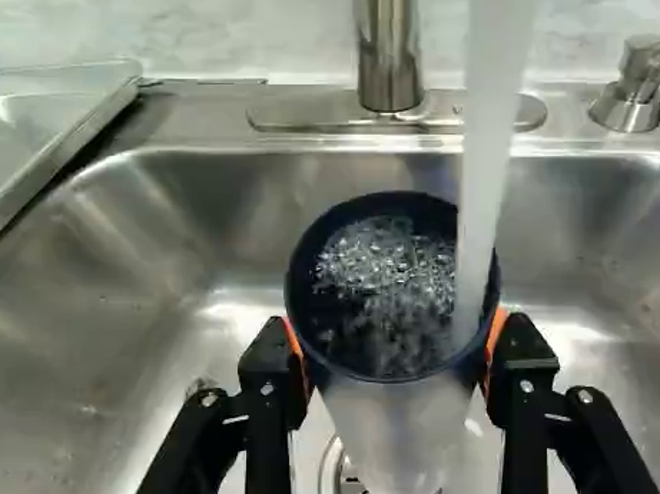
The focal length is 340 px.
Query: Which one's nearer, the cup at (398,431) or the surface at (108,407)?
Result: The cup at (398,431).
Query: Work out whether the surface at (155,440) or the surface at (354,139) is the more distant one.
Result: The surface at (155,440).
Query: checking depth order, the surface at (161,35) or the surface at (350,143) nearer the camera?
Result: The surface at (350,143).
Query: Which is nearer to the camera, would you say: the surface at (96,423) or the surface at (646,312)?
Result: The surface at (646,312).
